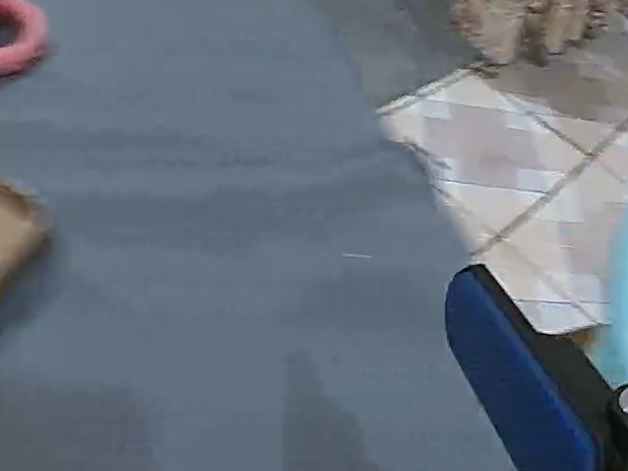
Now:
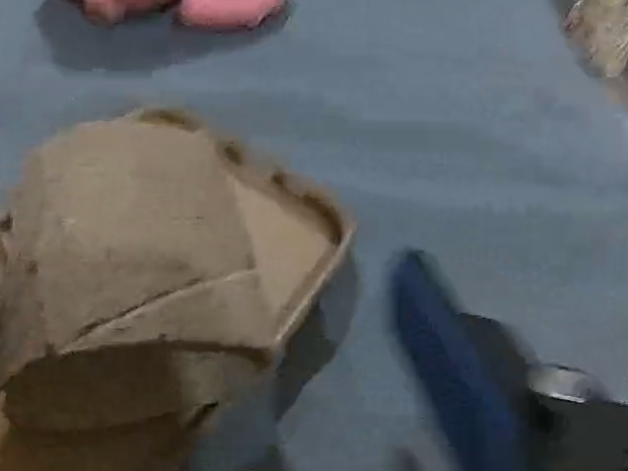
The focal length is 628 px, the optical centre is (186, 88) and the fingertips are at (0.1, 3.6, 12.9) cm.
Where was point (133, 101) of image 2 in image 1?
out of view
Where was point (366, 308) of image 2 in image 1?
[60, 271]
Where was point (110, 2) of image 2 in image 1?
out of view
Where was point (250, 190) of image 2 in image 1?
out of view
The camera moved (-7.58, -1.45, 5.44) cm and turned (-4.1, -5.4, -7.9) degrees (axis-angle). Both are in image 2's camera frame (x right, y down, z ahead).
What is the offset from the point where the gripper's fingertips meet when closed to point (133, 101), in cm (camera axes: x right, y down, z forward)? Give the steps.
In image 1: out of view, so can't triangulate
Estimated depth ≈ 20.4 cm
Right of the camera = (x − centre x) × depth ÷ focal length = (133 − 186) × 20.4 ÷ 628 = -1.7 cm
Down from the camera = (y − centre y) × depth ÷ focal length = (101 − 88) × 20.4 ÷ 628 = 0.4 cm
From the fingertips = (right, down, depth) − fingertips = (-1.7, 0.4, 20.4) − (0.1, 3.6, 12.9) = (-1.8, -3.2, 7.5) cm
Would closing now pinch that exact spot? no
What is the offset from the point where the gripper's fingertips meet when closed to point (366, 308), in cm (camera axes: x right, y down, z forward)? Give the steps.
In image 1: (60, 271)
Lens distortion: too large to triangulate
Estimated depth ≈ 14.9 cm
Right of the camera ≈ 4.6 cm
Down from the camera ≈ 5.6 cm
From the fingertips = (right, down, depth) − fingertips = (4.6, 5.6, 14.9) − (0.1, 3.6, 12.9) = (4.5, 2.0, 2.0) cm
Would closing now pinch that exact spot? no
